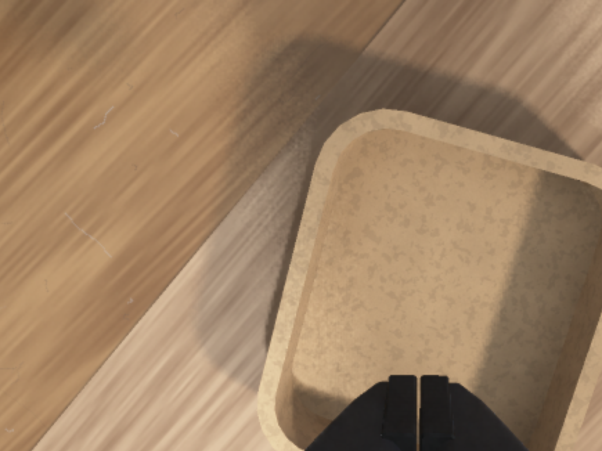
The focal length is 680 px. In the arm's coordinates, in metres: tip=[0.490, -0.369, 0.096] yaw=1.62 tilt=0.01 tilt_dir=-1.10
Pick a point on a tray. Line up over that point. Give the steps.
Tray: pixel (450, 280)
Going straight down, the gripper lands at: (421, 287)
Gap right in the image ~ 0.012 m
Gap up in the image ~ 0.003 m
Image right, in the arm's axes = (cos(yaw), sin(yaw)) = (cos(1.62), sin(1.62)) = (-0.049, 0.999)
Image up, in the arm's axes = (-sin(yaw), cos(yaw)) = (-0.999, -0.049)
Move = gap right * image right + gap up * image up = 0.012 * (-0.049, 0.999) + 0.003 * (-0.999, -0.049) = (-0.004, 0.012) m
Target = tip + move = (0.490, -0.369) + (-0.004, 0.012) = (0.486, -0.357) m
Length of the move = sqrt((-0.004)**2 + 0.012**2) = 0.013 m
Lined up before the move (within 0.02 m)? 0.013 < 0.02, so yes
